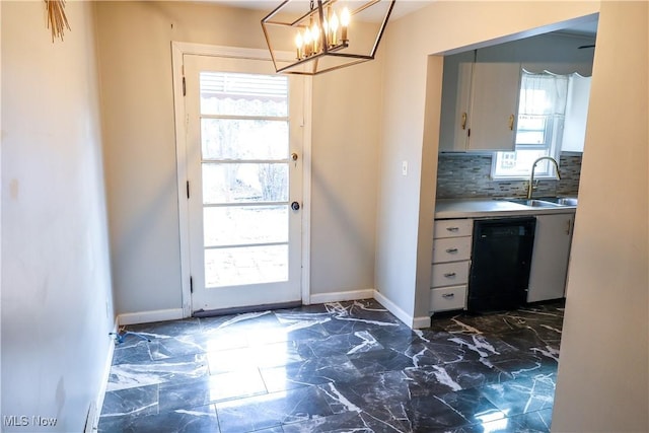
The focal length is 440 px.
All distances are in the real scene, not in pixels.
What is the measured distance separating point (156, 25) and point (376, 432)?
2.90m

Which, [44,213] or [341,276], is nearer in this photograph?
[44,213]

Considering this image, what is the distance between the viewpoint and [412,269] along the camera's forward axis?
10.9ft

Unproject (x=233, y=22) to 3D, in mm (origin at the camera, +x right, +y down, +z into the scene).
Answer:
(-661, -1411, 3199)

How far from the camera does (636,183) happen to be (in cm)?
142

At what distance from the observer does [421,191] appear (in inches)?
124

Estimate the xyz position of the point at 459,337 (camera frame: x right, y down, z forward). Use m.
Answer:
(0.99, 0.89, 3.23)

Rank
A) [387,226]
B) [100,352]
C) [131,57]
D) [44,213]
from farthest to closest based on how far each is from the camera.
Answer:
1. [387,226]
2. [131,57]
3. [100,352]
4. [44,213]

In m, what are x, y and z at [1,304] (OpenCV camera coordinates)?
(-0.75, 0.20, 1.02)

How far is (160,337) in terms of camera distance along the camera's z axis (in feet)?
10.3

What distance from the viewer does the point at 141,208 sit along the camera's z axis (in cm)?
321

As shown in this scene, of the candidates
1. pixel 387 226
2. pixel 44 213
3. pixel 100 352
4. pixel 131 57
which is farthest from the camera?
pixel 387 226

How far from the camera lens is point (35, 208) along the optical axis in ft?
4.41

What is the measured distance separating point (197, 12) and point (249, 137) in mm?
935

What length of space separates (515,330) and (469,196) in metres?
1.32

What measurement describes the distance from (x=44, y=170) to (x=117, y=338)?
187cm

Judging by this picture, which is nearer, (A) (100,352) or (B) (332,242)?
(A) (100,352)

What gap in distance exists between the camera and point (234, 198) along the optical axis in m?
3.43

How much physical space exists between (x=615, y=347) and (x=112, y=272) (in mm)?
2993

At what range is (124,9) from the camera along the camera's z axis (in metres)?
2.95

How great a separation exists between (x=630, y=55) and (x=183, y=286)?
309 centimetres

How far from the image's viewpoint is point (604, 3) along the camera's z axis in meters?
1.51
